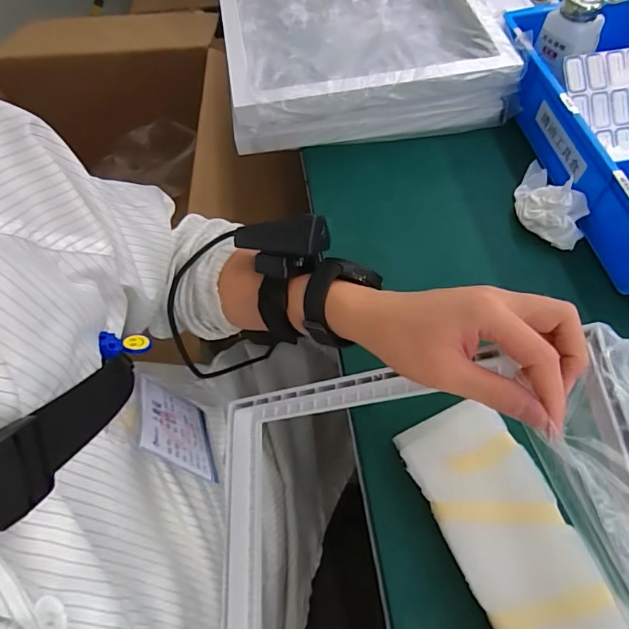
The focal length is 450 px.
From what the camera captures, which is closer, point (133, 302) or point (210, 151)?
point (133, 302)

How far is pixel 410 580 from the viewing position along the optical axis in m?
0.350

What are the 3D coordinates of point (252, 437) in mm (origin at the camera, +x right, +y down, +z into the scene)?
(-54, 106, 449)

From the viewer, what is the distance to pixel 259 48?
1.562ft

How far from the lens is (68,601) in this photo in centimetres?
24.4

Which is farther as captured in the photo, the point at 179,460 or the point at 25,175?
the point at 179,460

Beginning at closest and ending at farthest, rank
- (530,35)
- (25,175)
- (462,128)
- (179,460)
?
(25,175)
(179,460)
(530,35)
(462,128)

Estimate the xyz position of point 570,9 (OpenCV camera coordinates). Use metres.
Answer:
(0.269, -0.319, 0.406)

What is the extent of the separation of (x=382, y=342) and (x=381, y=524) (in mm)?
153

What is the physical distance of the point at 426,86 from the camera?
443 millimetres

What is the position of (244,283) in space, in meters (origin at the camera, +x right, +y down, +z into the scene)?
(-0.055, -0.029, 0.371)

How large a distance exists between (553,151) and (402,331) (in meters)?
0.326

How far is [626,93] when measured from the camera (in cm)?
44.1

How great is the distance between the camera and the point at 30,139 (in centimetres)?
24.3

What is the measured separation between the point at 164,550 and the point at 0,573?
0.417 ft

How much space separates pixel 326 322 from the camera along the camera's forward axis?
32.4 cm

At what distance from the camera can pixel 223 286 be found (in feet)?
1.228

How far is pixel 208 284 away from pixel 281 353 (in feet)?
0.758

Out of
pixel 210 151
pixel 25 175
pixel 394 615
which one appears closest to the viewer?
pixel 25 175

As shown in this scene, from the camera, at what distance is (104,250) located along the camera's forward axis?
283 millimetres

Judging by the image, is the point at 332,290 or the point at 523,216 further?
the point at 523,216

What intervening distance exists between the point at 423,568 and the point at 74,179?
0.346 m

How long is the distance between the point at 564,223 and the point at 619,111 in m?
0.170
